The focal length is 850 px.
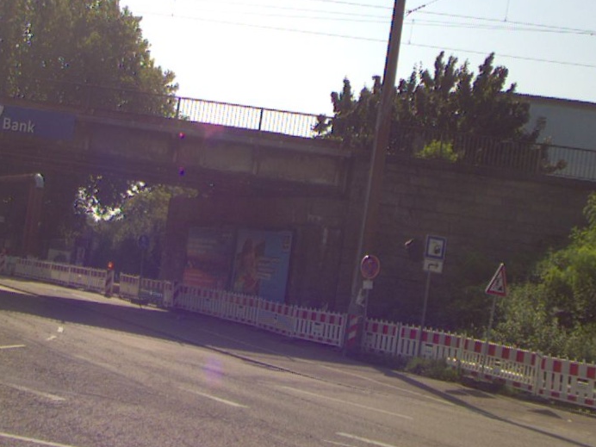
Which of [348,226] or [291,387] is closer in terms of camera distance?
[291,387]

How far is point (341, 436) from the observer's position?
1034 centimetres

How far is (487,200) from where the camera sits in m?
29.3

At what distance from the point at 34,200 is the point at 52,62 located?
56.6 ft

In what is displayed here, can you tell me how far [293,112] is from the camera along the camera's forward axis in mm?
29252

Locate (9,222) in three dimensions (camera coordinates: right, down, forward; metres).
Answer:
(-23.92, -0.09, 68.11)

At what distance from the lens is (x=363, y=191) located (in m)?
29.2

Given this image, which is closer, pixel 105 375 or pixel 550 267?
pixel 105 375

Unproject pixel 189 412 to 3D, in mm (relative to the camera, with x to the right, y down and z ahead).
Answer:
(-1289, 2137, 9807)

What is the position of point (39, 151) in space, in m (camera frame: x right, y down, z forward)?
(-9.94, -2.67, 31.70)

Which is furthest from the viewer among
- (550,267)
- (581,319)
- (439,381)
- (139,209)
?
(139,209)

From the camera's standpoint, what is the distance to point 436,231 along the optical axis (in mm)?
29166

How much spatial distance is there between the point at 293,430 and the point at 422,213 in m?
19.7

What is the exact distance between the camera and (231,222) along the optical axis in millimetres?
33566

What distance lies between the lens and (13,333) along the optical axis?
1642 centimetres

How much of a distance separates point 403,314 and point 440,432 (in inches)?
569

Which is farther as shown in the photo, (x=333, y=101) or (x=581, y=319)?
(x=333, y=101)

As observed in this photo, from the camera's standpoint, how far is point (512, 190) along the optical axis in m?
29.3

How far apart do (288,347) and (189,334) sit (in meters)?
2.98

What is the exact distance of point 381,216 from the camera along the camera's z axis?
2920cm

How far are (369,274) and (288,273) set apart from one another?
6464 mm

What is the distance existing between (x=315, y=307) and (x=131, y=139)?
874 centimetres

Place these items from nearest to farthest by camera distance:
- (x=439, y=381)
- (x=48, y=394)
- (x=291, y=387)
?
(x=48, y=394)
(x=291, y=387)
(x=439, y=381)
